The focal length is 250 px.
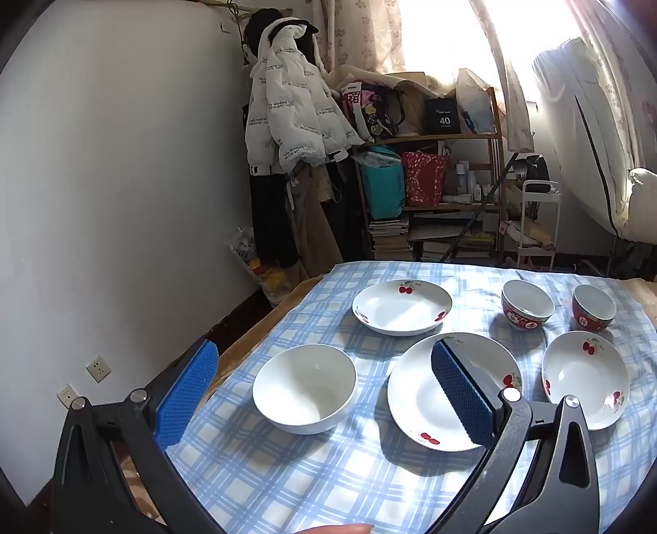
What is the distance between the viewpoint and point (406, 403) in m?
0.28

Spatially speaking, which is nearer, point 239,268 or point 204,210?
point 204,210

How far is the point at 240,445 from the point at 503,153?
125.6 cm

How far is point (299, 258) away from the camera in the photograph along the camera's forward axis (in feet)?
4.00

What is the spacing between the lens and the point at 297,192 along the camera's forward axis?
1.10 meters

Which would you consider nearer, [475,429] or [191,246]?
[475,429]

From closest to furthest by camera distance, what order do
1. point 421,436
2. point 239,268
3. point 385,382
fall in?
1. point 421,436
2. point 385,382
3. point 239,268

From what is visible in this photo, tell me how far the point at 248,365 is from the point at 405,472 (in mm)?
320

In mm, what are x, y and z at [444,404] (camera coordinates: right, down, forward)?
(152, 176, 264)

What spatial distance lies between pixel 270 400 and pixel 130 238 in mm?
892

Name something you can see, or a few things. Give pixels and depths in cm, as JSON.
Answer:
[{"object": "plain white bowl", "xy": [304, 388], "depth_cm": 34.2}, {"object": "white wall", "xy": [123, 185], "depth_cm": 72.0}, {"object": "blue checked cloth", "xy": [288, 473], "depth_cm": 22.2}]

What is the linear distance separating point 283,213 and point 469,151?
99.9 centimetres

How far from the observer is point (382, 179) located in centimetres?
102.6

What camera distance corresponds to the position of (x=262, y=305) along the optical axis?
139.1 centimetres

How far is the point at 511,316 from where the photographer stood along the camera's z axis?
327mm

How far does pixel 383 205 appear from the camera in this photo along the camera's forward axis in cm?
109.7

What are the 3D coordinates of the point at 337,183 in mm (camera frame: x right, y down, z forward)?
(65, -430, 1259)

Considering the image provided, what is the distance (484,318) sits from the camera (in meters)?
0.38
